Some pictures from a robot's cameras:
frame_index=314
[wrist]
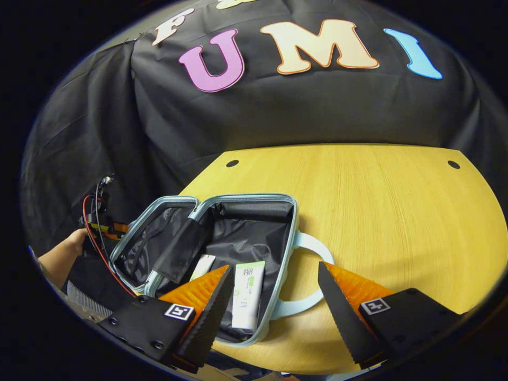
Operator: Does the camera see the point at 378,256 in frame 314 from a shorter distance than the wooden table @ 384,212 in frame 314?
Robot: yep
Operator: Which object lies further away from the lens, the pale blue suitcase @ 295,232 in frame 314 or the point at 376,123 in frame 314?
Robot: point at 376,123 in frame 314
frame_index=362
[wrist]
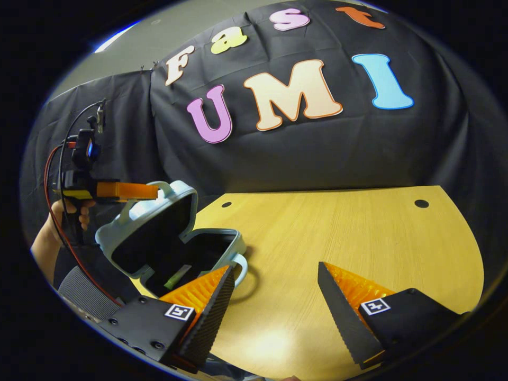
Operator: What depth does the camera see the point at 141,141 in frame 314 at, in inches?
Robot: 26.1
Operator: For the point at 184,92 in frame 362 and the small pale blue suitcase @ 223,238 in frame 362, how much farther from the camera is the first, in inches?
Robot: 10.9
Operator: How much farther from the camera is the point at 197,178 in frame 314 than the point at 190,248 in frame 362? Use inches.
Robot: 7.3
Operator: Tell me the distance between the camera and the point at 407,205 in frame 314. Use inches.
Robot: 11.1
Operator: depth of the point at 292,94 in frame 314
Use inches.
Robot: 20.1
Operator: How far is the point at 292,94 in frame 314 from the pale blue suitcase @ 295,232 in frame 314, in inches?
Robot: 21.0
